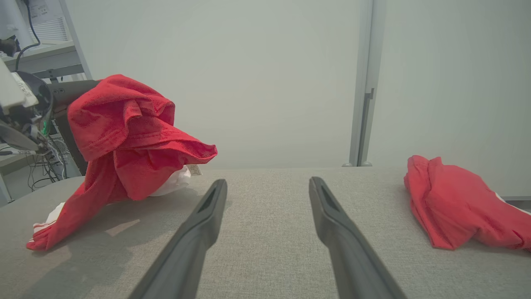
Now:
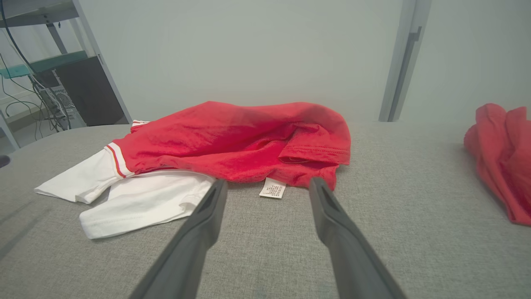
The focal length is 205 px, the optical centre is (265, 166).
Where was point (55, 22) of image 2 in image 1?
[58, 77]
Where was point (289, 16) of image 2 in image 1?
[267, 82]
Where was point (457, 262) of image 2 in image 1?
hidden
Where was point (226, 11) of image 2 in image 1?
[216, 78]
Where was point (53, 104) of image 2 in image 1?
[48, 151]
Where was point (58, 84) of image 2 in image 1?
[56, 132]
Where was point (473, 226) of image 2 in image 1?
[402, 252]
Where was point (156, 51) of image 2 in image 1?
hidden
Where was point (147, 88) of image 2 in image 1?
hidden
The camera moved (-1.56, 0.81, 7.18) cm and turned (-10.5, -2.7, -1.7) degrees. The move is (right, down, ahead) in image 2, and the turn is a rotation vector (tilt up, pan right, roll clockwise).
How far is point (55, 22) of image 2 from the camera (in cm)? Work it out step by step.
In image 1: (58, 77)
Lens distortion: too large to triangulate
Depth ≈ 120.9 cm
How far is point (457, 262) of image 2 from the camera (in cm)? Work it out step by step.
In image 1: hidden, so can't triangulate
Depth ≈ 15.6 cm
